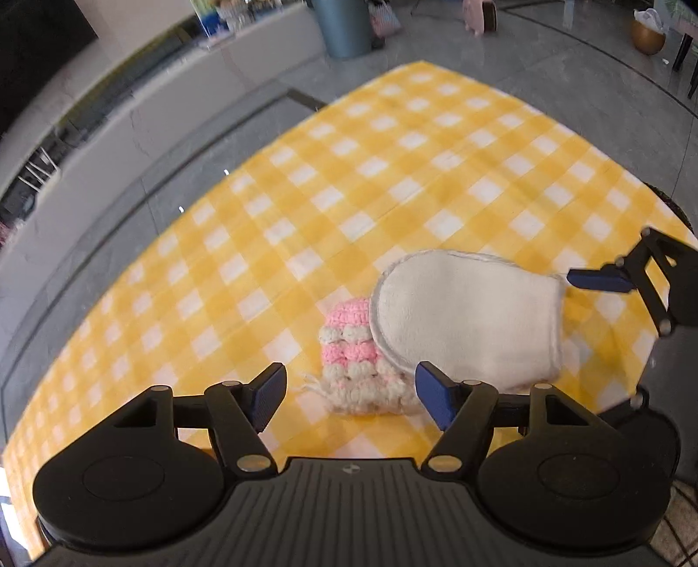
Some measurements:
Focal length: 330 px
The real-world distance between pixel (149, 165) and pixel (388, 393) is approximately 154.1 cm.
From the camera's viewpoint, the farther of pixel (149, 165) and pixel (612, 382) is pixel (149, 165).
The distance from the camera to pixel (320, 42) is 128.3 cm.
